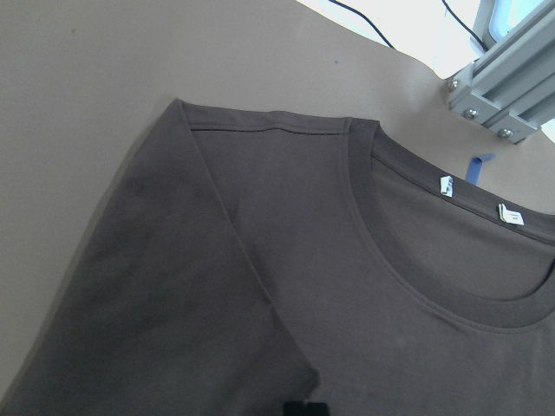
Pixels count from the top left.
The distance between the lens and the point at (548, 348) is 263 mm.
The point at (68, 45) and the point at (548, 348) are 356 mm apart.
The point at (184, 238) appears at a camera distance of 217 mm.
Of the pair the point at (68, 45) and the point at (133, 355), the one farther out is the point at (68, 45).
Measured point to point, the point at (367, 329) and the point at (184, 238) are 115 mm apart.
Between the point at (133, 355) and the point at (159, 217), the distance is 71 mm.
The camera sees the point at (159, 217) at a depth of 217 mm.
Of the point at (283, 65) and the point at (367, 329), the shallower in depth is the point at (367, 329).
